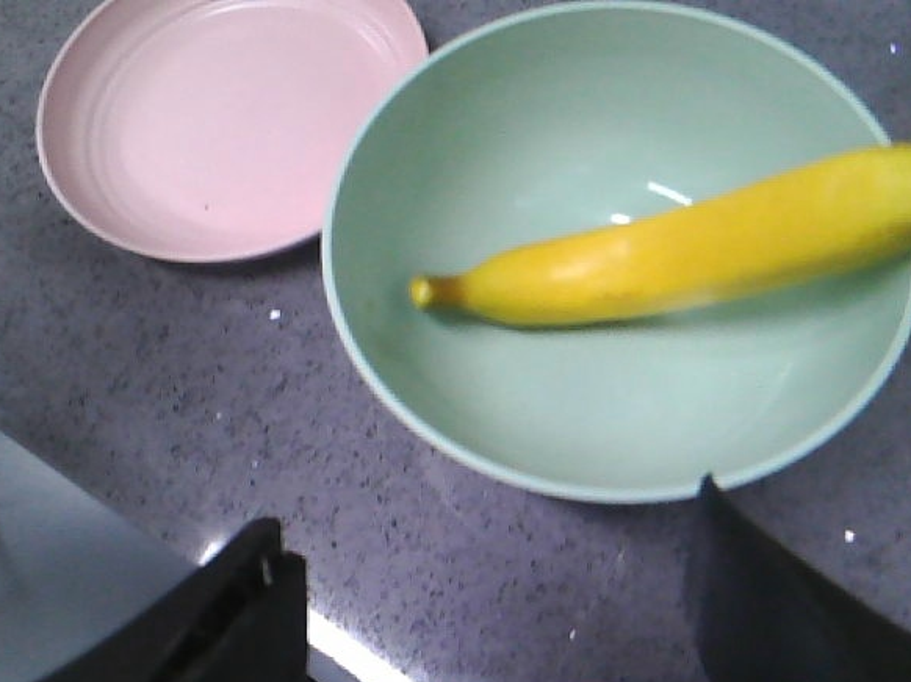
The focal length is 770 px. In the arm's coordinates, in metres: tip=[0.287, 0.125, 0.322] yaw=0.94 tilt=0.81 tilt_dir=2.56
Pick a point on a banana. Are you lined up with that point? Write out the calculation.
Banana: pixel (853, 210)
Spot straight below the gripper: (525, 665)
Gap right in the picture: about 0.108 m
Gap up in the picture: about 0.121 m
Picture right, in the arm's axes = (cos(yaw), sin(yaw)) = (cos(0.94), sin(0.94)) = (0.590, 0.808)
Picture up, in the arm's axes = (-sin(yaw), cos(yaw)) = (-0.808, 0.590)
Move = gap right * picture right + gap up * picture up = 0.108 * (0.590, 0.808) + 0.121 * (-0.808, 0.590) = (-0.034, 0.159) m
Target = tip + move = (0.287, 0.125) + (-0.034, 0.159) = (0.253, 0.284) m
Distance to move = sqrt((-0.034)^2 + 0.159^2) = 0.163 m
Lined up (within 0.02 m)? 0.163 >= 0.02, so no
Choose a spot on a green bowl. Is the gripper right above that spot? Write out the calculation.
Green bowl: pixel (576, 116)
Spot straight below the gripper: (525, 665)
Gap right in the picture: about 0.033 m
Gap up in the picture: about 0.214 m
Picture right, in the arm's axes = (cos(yaw), sin(yaw)) = (cos(0.94), sin(0.94)) = (0.590, 0.808)
Picture up, in the arm's axes = (-sin(yaw), cos(yaw)) = (-0.808, 0.590)
Move = gap right * picture right + gap up * picture up = 0.033 * (0.590, 0.808) + 0.214 * (-0.808, 0.590) = (-0.153, 0.153) m
Target = tip + move = (0.287, 0.125) + (-0.153, 0.153) = (0.134, 0.278) m
Distance to move = sqrt((-0.153)^2 + 0.153^2) = 0.216 m
Lined up (within 0.02 m)? 0.216 >= 0.02, so no
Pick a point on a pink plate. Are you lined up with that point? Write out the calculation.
Pink plate: pixel (201, 121)
Spot straight below the gripper: (525, 665)
Gap right in the picture: about -0.156 m
Gap up in the picture: about 0.266 m
Picture right, in the arm's axes = (cos(yaw), sin(yaw)) = (cos(0.94), sin(0.94)) = (0.590, 0.808)
Picture up, in the arm's axes = (-sin(yaw), cos(yaw)) = (-0.808, 0.590)
Move = gap right * picture right + gap up * picture up = -0.156 * (0.590, 0.808) + 0.266 * (-0.808, 0.590) = (-0.307, 0.031) m
Target = tip + move = (0.287, 0.125) + (-0.307, 0.031) = (-0.020, 0.156) m
Distance to move = sqrt((-0.307)^2 + 0.031^2) = 0.309 m
Lined up (within 0.02 m)? 0.309 >= 0.02, so no
